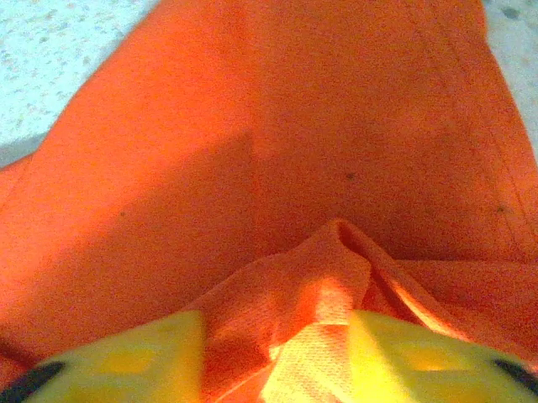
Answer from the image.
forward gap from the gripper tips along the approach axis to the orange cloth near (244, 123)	3 in.
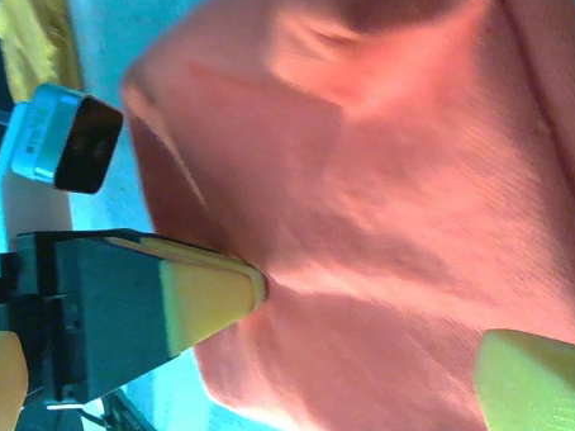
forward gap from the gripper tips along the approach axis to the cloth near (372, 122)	3 in.
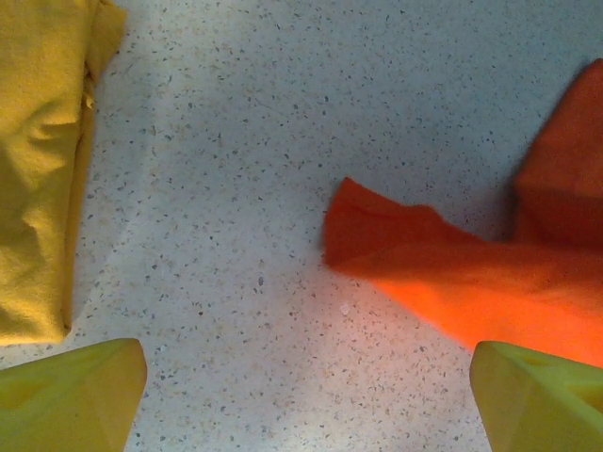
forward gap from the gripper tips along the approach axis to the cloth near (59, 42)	5 in.
